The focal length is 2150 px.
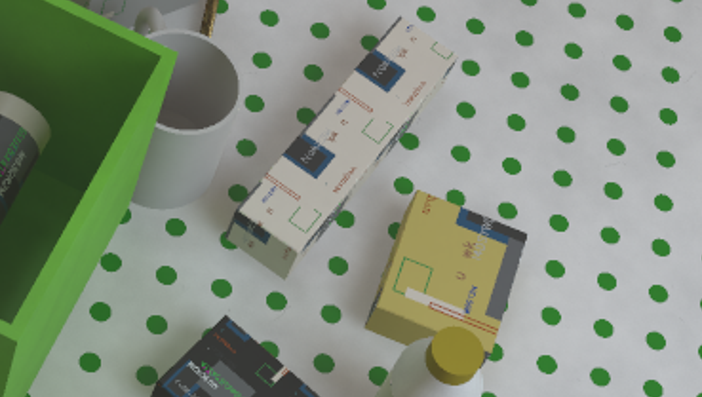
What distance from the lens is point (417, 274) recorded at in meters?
1.30

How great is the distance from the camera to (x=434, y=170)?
137.9 cm

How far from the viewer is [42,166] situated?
129.7cm

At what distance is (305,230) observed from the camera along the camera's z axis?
1289mm

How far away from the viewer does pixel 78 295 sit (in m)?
1.26
